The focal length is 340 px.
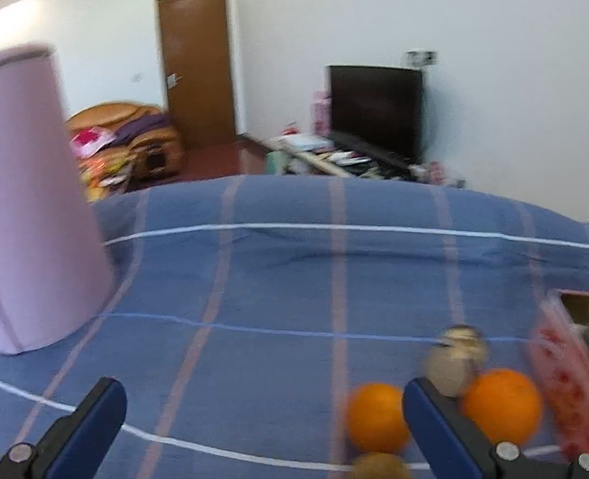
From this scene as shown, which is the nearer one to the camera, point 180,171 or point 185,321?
point 185,321

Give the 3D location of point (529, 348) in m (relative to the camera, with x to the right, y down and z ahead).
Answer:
(0.175, 0.071, 0.192)

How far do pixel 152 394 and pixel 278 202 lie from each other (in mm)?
176

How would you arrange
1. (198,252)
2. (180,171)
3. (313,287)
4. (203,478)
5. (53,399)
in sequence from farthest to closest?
(180,171) → (198,252) → (313,287) → (53,399) → (203,478)

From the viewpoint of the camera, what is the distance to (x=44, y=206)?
0.18m

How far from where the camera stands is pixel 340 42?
1.94 meters

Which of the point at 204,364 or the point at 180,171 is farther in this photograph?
the point at 180,171

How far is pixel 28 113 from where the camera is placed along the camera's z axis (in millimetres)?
152

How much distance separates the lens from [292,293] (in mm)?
242

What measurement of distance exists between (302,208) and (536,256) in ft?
0.70

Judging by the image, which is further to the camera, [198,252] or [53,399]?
[198,252]

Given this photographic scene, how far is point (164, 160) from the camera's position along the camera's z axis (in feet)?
9.53

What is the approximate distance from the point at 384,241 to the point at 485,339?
0.11m

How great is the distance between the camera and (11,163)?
0.15m

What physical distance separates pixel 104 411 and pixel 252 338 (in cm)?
13.6

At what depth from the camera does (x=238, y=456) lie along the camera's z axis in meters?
0.14

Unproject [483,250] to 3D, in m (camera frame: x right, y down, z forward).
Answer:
(0.156, 0.004, 0.244)

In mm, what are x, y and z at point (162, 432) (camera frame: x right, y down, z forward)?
(-68, 99, 143)

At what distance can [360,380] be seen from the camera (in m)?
0.18

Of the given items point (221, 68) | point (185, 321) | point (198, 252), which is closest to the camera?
point (185, 321)

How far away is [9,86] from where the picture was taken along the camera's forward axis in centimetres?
13.3

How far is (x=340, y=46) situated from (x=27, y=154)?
2.22 m

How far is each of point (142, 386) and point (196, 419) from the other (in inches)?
1.65
